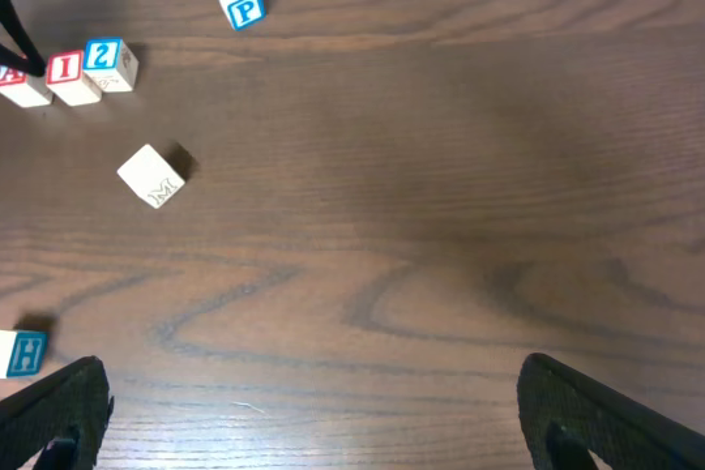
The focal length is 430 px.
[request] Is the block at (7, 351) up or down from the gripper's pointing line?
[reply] down
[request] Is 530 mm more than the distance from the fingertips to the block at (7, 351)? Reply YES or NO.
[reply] YES
